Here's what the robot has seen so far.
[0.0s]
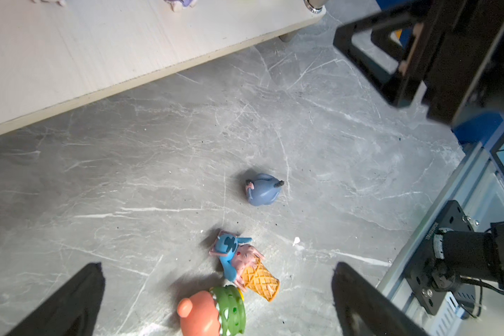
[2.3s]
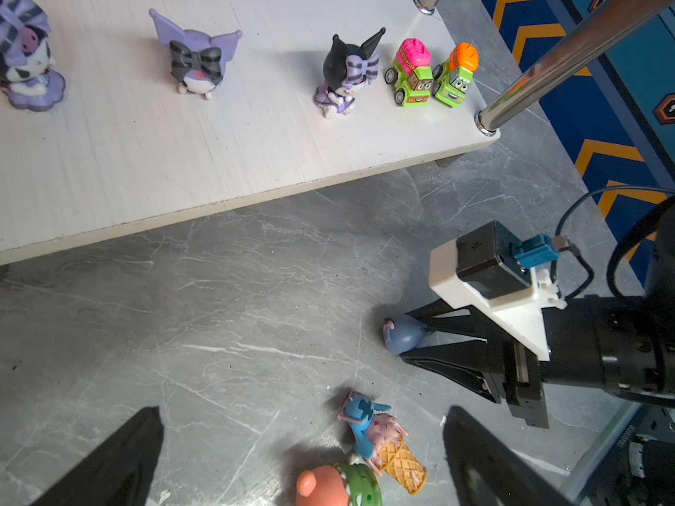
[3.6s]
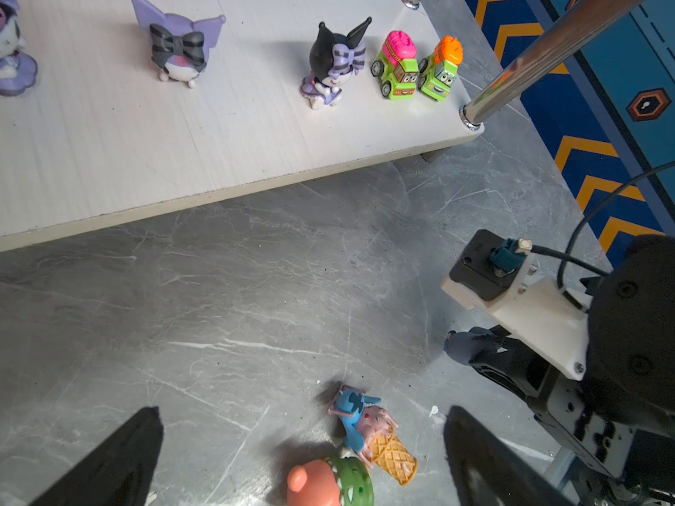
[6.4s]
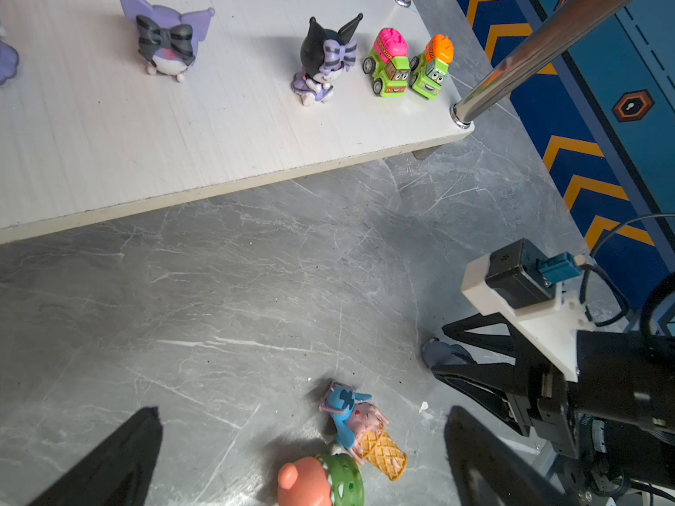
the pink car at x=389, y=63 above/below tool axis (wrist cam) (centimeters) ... 11.5 up
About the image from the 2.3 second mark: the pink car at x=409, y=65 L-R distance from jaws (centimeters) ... 10.2 to the right
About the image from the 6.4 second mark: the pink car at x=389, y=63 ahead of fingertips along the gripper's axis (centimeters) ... 25.2
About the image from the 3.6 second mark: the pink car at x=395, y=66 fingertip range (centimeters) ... 29.3
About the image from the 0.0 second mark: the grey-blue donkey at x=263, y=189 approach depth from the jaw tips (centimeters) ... 15.3
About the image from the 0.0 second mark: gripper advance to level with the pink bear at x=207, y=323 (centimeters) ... 5.8
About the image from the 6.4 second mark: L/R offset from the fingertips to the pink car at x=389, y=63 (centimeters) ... 8.3 to the right
